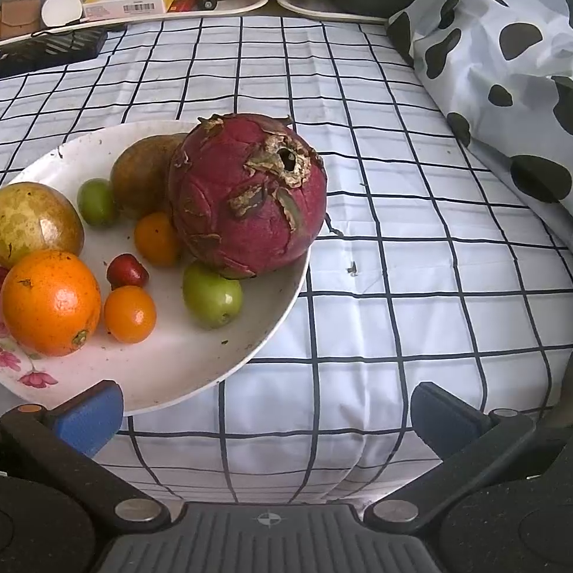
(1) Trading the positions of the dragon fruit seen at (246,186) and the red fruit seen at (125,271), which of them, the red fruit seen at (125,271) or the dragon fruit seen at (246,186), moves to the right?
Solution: The red fruit
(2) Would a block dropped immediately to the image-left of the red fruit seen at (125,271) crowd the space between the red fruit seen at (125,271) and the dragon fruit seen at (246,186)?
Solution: No
